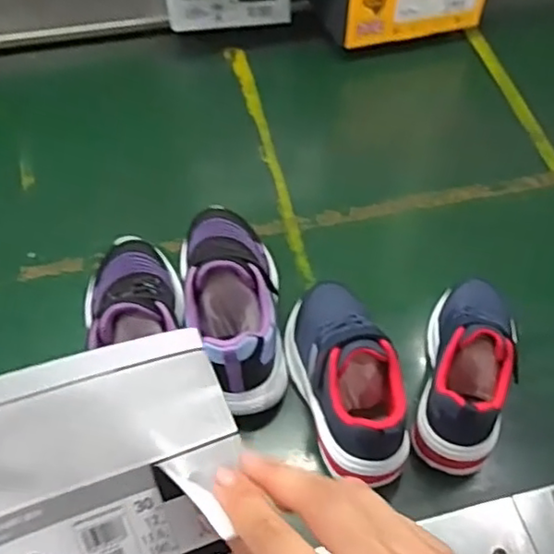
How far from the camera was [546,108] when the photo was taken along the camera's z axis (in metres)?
0.921

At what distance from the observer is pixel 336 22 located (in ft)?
3.003

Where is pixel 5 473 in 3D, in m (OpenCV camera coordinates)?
(-0.109, 0.080, 0.246)

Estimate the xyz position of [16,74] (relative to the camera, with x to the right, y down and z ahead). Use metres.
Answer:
(-0.330, -0.243, 0.900)

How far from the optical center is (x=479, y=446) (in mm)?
515

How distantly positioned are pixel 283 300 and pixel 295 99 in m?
0.439

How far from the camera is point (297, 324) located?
61.5cm

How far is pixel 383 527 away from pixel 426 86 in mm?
914

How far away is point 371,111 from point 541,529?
0.733m

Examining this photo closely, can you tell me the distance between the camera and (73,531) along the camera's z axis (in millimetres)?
249

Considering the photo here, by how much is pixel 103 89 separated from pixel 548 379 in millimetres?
675

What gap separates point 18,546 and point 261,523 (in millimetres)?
101

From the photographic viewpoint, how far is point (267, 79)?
1.008 metres

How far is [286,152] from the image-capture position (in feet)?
3.504

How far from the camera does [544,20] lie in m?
1.017

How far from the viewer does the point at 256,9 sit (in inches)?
37.01

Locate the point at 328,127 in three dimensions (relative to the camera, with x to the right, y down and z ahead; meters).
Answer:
(0.086, -0.220, 1.055)
